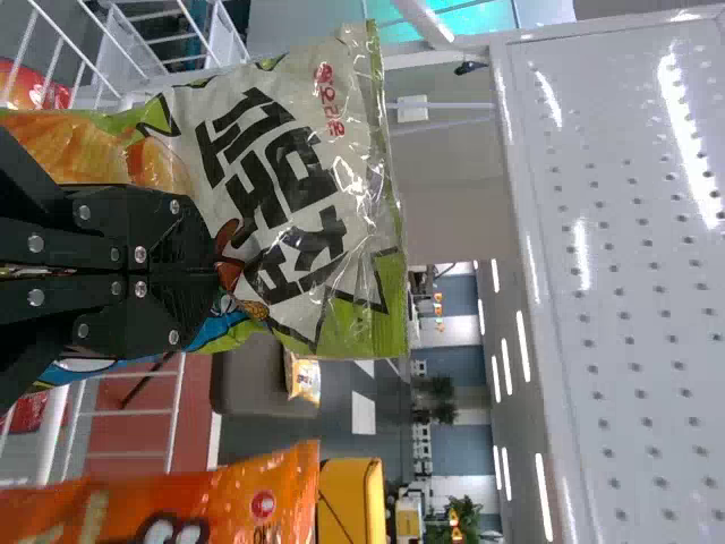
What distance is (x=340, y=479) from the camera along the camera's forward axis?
2929 mm

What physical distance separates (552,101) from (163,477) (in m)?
0.371

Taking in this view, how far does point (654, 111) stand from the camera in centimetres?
33.1

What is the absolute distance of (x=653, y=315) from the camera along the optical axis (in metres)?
0.280

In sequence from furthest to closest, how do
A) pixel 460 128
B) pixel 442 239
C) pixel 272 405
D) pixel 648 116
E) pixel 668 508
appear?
1. pixel 442 239
2. pixel 460 128
3. pixel 272 405
4. pixel 648 116
5. pixel 668 508

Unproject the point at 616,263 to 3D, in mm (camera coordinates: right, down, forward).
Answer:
(165, -4, 295)

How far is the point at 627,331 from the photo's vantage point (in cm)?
27.9

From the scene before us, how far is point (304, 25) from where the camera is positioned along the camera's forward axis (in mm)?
2091

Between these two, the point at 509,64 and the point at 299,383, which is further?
the point at 299,383

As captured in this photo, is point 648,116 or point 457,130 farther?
point 457,130

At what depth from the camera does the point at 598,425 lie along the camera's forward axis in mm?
263

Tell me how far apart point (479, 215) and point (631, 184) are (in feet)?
5.047

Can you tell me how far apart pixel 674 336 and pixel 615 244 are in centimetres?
6.8

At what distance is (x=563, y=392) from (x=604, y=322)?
0.174 ft

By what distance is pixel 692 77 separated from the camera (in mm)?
337

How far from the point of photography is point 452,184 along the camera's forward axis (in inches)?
63.87

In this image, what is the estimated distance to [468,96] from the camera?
1697 mm

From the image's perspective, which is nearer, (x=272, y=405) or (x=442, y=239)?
(x=272, y=405)

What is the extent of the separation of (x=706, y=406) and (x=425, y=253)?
74.22 inches

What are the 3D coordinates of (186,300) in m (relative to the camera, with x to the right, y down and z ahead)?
(-0.060, 0.011, 0.148)

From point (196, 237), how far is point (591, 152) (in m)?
0.292

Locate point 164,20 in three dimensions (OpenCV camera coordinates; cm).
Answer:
(-98.6, -121.1, 215.0)

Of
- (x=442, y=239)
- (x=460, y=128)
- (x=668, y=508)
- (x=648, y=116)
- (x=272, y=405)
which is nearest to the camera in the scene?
(x=668, y=508)
